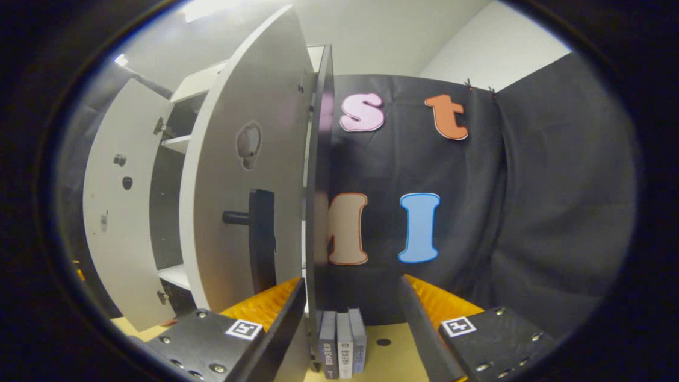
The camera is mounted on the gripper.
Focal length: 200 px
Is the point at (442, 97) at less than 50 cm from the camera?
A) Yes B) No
B
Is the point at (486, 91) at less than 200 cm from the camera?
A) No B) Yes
B
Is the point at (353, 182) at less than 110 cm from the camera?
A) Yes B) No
A
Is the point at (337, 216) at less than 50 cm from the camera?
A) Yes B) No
B
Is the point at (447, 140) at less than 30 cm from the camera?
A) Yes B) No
B
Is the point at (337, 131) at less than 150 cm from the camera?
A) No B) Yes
B
